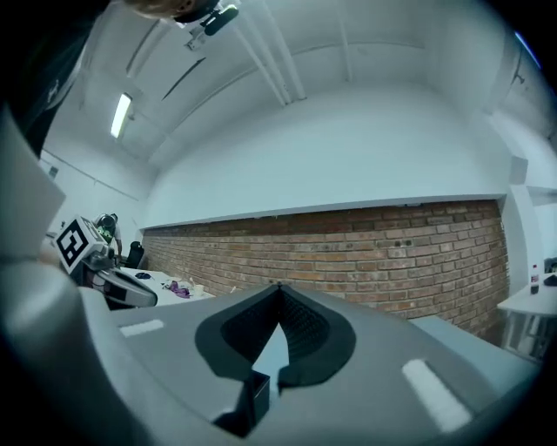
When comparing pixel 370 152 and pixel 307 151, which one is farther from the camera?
pixel 307 151

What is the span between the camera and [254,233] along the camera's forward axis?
96.1cm

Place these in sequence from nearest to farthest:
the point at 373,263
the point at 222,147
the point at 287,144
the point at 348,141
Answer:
1. the point at 373,263
2. the point at 348,141
3. the point at 287,144
4. the point at 222,147

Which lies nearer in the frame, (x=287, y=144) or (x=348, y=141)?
(x=348, y=141)

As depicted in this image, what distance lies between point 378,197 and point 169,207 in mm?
2250

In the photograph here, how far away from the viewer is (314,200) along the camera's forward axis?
27.95 inches

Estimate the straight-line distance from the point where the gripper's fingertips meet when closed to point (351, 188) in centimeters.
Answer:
69.8

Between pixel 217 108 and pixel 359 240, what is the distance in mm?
2321

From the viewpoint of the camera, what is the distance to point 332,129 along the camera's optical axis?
805mm

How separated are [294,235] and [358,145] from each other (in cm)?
70.5

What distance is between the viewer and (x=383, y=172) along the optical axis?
23.17 inches

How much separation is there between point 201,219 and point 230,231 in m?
0.310

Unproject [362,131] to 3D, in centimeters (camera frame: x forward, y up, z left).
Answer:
(70.5, 61.5, -55.5)

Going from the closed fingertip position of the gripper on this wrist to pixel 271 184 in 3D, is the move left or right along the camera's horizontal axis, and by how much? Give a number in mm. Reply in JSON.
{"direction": "left", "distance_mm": 57}

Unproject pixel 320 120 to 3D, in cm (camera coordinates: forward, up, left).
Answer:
(87.7, 80.6, -31.9)

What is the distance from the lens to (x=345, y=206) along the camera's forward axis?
0.673 meters

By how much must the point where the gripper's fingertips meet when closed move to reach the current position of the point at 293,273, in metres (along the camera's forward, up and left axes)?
(0.654, -0.262, -0.086)

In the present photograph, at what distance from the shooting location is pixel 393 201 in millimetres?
558

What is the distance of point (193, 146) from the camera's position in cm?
187.5

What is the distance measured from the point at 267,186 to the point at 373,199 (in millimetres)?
643

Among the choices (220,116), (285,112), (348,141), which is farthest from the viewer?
(220,116)

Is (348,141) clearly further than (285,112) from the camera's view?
No

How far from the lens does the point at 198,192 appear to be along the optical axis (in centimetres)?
124.1

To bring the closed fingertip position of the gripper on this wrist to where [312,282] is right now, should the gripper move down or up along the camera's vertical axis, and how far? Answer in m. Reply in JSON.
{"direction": "down", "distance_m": 0.296}

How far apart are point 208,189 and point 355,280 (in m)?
1.388

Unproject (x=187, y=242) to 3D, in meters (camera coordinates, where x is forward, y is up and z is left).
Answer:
(1.286, -0.234, 1.039)

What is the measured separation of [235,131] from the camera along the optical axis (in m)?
1.358
